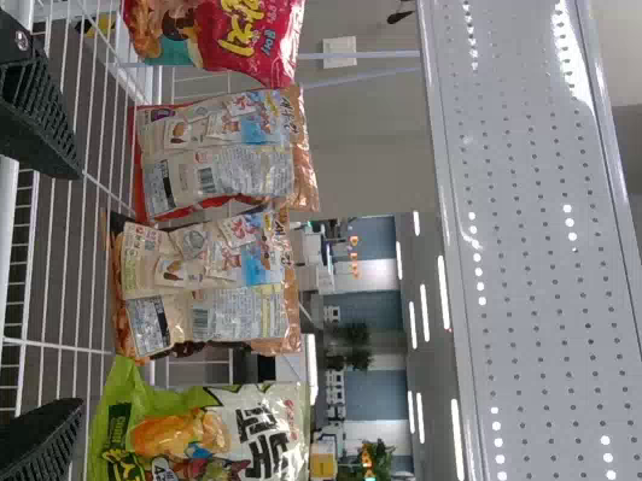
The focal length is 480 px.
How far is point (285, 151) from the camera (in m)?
0.532
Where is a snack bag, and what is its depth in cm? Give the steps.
Position in the image: (200, 452)
Opposite edges: (90, 448), (307, 459)
Size in pixels = sqrt((307 - 90)^2 + (459 - 448)^2) = 217 px
Actual size: about 21.7 cm
Depth = focal length * actual size / size in pixels = 480 * 21.7 / 217 = 48.0 cm
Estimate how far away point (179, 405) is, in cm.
47.8
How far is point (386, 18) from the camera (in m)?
1.717
